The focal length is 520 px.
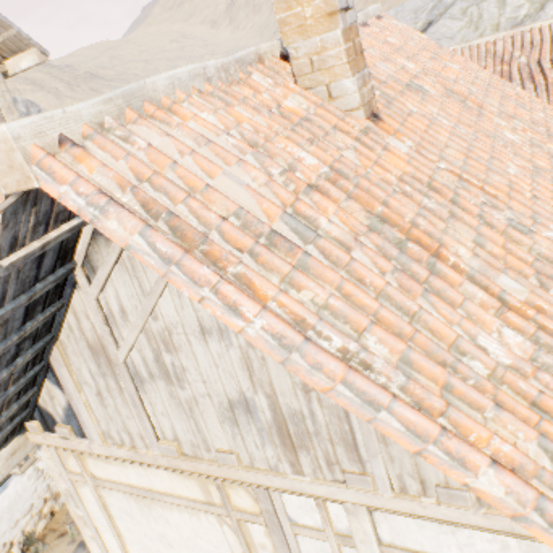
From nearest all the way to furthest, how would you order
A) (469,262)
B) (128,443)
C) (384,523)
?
(469,262)
(384,523)
(128,443)

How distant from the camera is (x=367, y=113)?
455cm

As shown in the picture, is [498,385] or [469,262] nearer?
[498,385]

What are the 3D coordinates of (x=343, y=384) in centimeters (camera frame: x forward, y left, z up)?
(224, -26, -43)

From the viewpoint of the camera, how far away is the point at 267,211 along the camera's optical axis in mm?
2859

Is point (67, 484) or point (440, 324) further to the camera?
point (67, 484)

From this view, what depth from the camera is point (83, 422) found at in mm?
4805

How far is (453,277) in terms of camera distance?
3224 mm

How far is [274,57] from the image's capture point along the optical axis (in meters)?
4.67

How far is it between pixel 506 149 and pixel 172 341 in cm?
408

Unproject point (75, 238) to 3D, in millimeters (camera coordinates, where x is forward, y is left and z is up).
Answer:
(3537, 1440, 277)

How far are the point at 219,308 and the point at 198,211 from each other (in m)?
0.57

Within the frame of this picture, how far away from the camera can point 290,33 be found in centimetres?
429

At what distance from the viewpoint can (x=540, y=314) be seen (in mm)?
3329

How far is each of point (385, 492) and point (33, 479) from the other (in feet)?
22.7

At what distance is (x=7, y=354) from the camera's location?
12.4 ft

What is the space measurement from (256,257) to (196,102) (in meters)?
1.41

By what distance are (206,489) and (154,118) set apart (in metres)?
3.29

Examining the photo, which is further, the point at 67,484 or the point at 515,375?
the point at 67,484

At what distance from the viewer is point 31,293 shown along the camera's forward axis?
339cm

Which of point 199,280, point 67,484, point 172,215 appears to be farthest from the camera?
point 67,484

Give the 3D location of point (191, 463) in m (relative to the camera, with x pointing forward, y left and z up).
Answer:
(4.37, 0.72, -1.51)

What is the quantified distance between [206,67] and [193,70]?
0.62 ft
